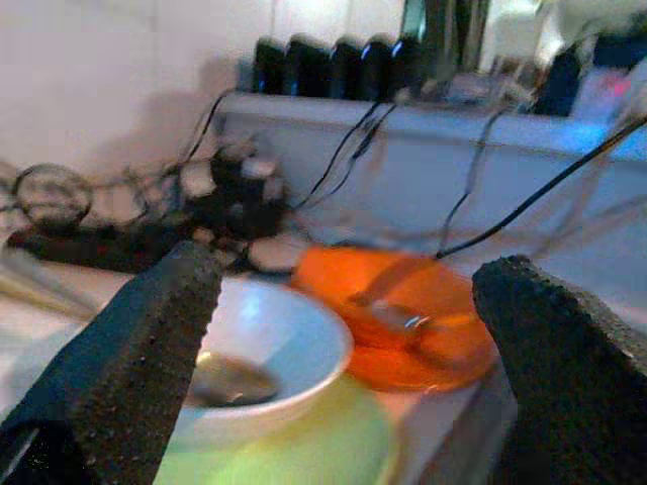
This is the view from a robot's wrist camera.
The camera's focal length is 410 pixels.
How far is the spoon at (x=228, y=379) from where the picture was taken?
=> approximately 26.1 centimeters
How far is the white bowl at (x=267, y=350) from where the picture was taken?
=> approximately 29.6 centimeters
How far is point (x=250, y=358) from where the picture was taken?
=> approximately 29.4 centimeters
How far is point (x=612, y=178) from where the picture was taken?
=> approximately 41.9 centimeters
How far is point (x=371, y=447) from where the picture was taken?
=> approximately 24.5 centimeters
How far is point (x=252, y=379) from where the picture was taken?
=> approximately 27.3 centimeters
